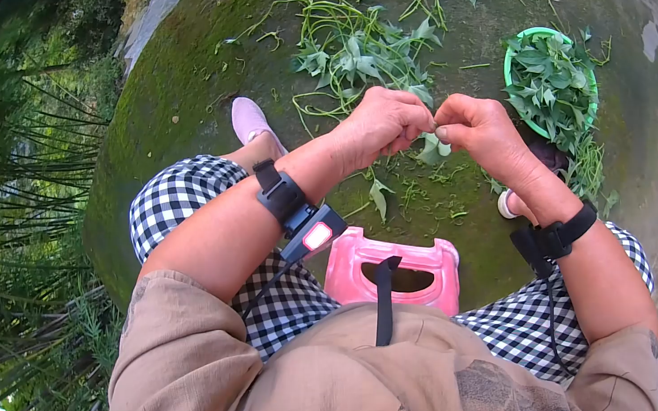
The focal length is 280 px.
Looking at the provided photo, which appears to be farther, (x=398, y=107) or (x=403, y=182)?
(x=403, y=182)

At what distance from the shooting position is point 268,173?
0.257 meters

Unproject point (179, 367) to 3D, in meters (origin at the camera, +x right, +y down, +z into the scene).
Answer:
(-0.110, 0.109, 0.148)

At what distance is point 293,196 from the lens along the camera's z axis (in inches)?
10.01

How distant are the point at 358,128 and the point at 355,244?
441 millimetres

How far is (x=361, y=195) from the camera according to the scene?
72.5 cm

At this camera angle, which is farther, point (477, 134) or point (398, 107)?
point (398, 107)

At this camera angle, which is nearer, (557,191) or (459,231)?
(557,191)

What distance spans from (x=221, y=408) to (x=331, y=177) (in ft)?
0.747

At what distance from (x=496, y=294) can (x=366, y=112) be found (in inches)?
29.31

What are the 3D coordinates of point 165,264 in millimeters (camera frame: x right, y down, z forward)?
(-149, 49, 213)

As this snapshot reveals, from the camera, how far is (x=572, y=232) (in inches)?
7.42

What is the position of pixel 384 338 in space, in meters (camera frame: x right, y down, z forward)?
(0.057, 0.140, 0.264)

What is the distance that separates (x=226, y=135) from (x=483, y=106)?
0.723m

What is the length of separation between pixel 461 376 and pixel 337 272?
1.363 feet

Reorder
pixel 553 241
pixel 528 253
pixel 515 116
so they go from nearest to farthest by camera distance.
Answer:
pixel 553 241, pixel 528 253, pixel 515 116

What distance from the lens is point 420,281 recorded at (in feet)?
2.538

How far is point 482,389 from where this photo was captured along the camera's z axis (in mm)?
163

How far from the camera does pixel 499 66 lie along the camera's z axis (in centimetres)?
54.1

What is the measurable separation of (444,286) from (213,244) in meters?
0.486

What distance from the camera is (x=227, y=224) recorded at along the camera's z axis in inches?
9.15

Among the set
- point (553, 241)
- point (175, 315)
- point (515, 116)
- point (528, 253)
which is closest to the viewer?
point (175, 315)

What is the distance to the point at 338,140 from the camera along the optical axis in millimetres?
268
